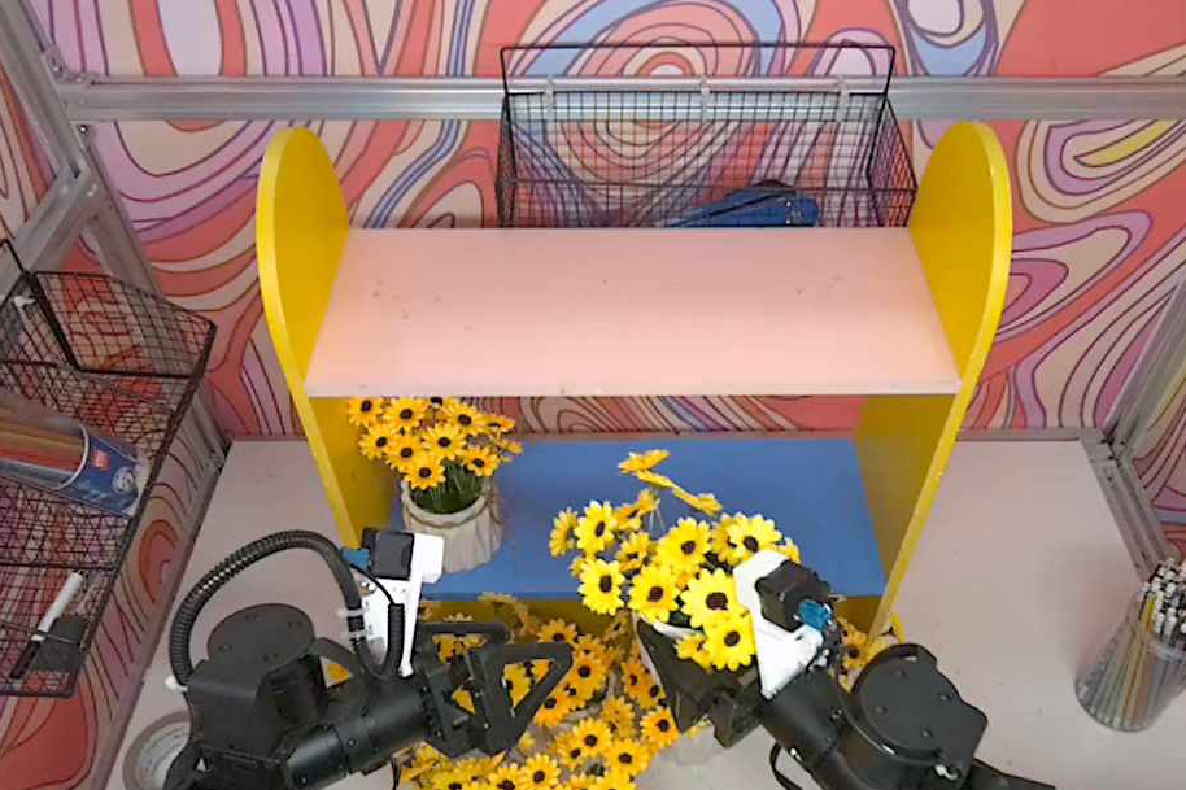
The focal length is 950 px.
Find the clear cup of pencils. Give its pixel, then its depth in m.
(1180, 616), 0.837 m
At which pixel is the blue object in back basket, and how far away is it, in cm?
(774, 205), 89.8 cm
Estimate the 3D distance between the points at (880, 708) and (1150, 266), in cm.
82.6
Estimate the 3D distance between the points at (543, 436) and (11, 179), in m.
0.633
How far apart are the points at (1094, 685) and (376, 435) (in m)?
0.742
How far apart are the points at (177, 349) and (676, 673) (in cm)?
59.4
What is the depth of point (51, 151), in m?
0.920
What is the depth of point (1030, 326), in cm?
115.3
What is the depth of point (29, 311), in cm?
83.1
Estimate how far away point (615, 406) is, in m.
1.232
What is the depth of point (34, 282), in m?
0.833
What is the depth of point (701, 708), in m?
0.605
